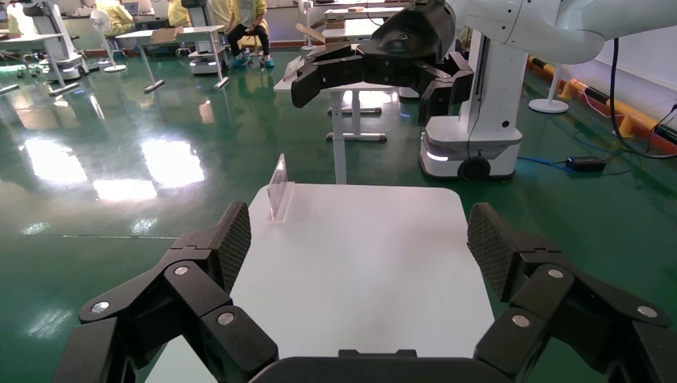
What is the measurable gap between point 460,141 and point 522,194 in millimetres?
424

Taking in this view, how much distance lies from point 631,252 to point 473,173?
0.699m

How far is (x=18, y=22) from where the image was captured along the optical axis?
3.697 metres

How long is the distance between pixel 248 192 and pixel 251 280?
147.4cm

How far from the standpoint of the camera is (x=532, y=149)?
2.089 meters

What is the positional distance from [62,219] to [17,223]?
211 mm

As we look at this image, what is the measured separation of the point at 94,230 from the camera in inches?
68.01

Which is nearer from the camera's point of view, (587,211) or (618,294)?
(618,294)

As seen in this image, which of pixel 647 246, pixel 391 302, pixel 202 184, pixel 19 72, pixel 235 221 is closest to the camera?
pixel 235 221

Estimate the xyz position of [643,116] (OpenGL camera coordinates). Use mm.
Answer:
(1734, 454, -1960)

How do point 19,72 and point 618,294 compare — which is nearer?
point 618,294

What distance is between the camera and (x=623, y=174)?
1.866 m

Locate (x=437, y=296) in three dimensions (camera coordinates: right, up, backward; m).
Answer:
(0.166, -0.171, -0.587)

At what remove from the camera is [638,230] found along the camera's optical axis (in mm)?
1488

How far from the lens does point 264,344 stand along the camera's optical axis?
7.8 cm

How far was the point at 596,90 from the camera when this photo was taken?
2226 millimetres

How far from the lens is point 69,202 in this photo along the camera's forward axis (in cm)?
192.3

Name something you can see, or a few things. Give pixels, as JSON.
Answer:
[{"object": "clear acrylic stand", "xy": [277, 187]}]
